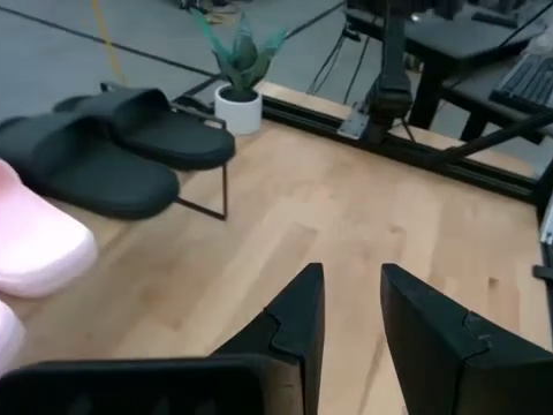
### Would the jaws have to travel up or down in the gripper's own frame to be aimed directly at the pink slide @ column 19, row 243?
down

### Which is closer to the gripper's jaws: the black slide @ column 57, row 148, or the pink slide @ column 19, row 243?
the pink slide

